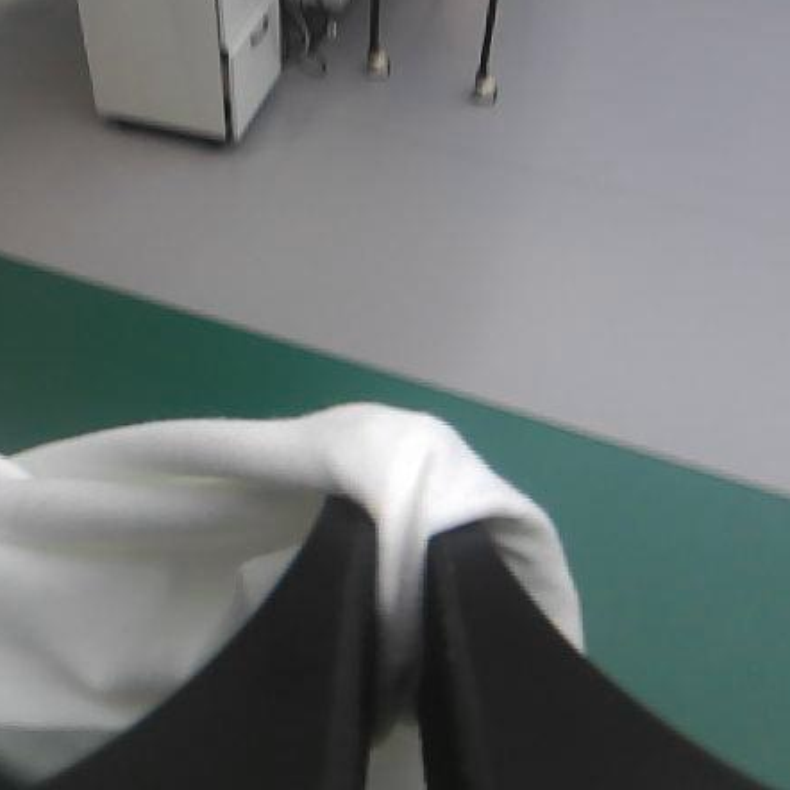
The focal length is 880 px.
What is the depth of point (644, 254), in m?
2.15
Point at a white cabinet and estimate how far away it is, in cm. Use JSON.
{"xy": [174, 22], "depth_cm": 220.8}
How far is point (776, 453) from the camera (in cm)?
172.5
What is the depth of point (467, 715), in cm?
6.9
